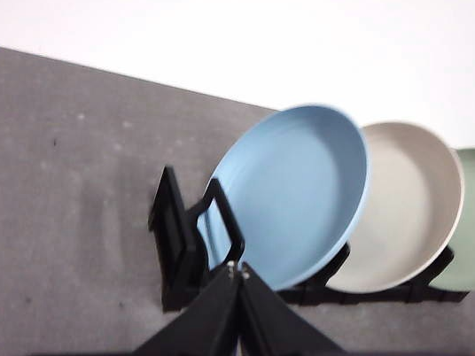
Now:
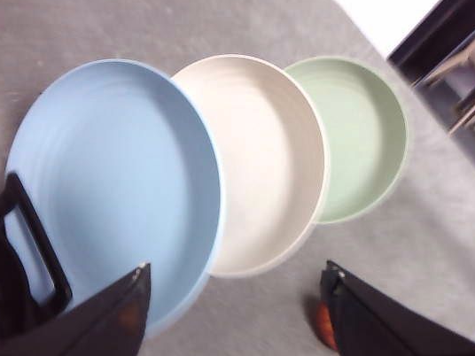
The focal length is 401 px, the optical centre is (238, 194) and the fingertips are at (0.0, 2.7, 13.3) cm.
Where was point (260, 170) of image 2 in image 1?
[403, 211]
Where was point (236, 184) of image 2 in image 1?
[379, 222]
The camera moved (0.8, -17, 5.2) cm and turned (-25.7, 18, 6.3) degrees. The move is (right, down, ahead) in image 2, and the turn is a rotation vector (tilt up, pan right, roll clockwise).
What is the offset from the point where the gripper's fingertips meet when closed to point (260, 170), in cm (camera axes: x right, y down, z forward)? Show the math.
Match in image 1: (403, 211)
Lens distortion: small
Corrected for the turn = (403, 211) rotated by (25.7, -18, -6.3) degrees = (266, 14)
Shift in y = 14 − 170 = -156 px
Pixels from centre = 14 − 194 = -180 px
Depth = (focal length × move down − pixels from centre × move ahead) ÷ shift = (401 × (-17) − (-180) × 5.2) ÷ (-156) = (-6817 − (-936)) ÷ (-156) = -5881 ÷ (-156) = 37.7 cm
Right of the camera = (x − centre x) × depth ÷ focal length = (260 − 238) × 37.7 ÷ 401 = 2.1 cm
Down from the camera = (y − centre y) × depth ÷ focal length = (170 − 194) × 37.7 ÷ 401 = -2.3 cm
Offset = (right, down, depth) − fingertips = (2.1, -2.3, 37.7) − (0.0, 2.7, 13.3) = (2.1, -5.0, 24.4) cm
Would closing now pinch that exact spot? no
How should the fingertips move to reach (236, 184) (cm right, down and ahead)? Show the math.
Match in image 1: (379, 222)
Lens distortion: small
Corrected for the turn = (379, 222) rotated by (25.7, -18, -6.3) degrees = (243, 28)
Shift in y = 28 − 184 = -156 px
Pixels from centre = 28 − 194 = -166 px
Depth = (focal length × move down − pixels from centre × move ahead) ÷ shift = (401 × (-17) − (-166) × 5.2) ÷ (-156) = (-6817 − (-863.2)) ÷ (-156) = -5953.8 ÷ (-156) = 38.2 cm
Right of the camera = (x − centre x) × depth ÷ focal length = (236 − 238) × 38.2 ÷ 401 = -0.2 cm
Down from the camera = (y − centre y) × depth ÷ focal length = (184 − 194) × 38.2 ÷ 401 = -1.0 cm
Offset = (right, down, depth) − fingertips = (-0.2, -1.0, 38.2) − (0.0, 2.7, 13.3) = (-0.2, -3.7, 24.9) cm
Would closing now pinch that exact spot? no
